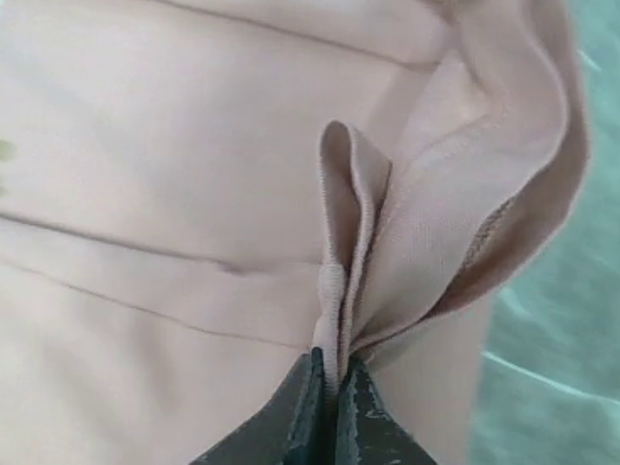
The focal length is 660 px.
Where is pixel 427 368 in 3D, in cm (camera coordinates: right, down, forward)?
(3.5, 4.1, 19.4)

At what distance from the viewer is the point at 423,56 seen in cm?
23.0

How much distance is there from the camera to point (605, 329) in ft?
0.699

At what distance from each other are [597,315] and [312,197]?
4.10 inches

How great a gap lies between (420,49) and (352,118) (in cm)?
3.3

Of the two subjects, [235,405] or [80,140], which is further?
[80,140]

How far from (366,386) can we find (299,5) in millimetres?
162

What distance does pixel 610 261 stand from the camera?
21.8 cm

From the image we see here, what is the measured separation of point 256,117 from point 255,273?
54mm

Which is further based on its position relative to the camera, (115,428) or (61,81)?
(61,81)

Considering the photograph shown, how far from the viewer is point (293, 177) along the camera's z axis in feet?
0.743

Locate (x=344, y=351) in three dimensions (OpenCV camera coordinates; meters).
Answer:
(0.007, 0.025, 0.139)

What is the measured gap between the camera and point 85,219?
0.736 feet

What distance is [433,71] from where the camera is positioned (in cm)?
20.9

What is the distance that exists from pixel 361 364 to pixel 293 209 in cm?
9.5

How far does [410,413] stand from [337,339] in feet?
0.215

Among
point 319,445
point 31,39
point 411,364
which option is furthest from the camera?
point 31,39

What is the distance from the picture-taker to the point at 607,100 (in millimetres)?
231

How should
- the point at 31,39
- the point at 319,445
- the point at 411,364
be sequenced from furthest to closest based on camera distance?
the point at 31,39 > the point at 411,364 > the point at 319,445

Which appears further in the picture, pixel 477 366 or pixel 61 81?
pixel 61 81

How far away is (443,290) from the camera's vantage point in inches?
5.61

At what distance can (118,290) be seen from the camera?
0.718 feet

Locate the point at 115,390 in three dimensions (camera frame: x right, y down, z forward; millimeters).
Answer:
(-62, 50, 212)
